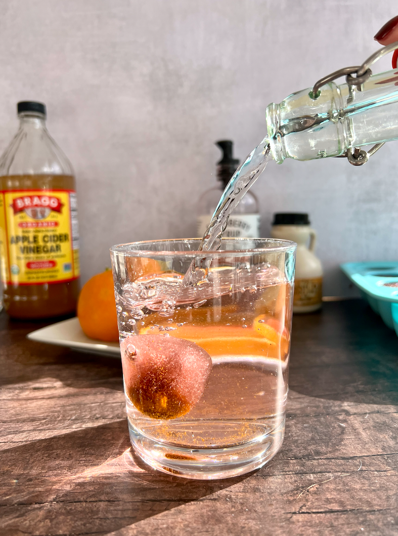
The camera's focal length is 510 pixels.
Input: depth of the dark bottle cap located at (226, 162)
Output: 54.3 cm
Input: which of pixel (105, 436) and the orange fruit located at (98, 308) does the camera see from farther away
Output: The orange fruit located at (98, 308)
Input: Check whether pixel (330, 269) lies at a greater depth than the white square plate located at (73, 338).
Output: Yes
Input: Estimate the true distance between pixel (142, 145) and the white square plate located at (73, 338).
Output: 26.8 cm
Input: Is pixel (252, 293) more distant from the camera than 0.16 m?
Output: Yes
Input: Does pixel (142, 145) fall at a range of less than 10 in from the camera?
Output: No
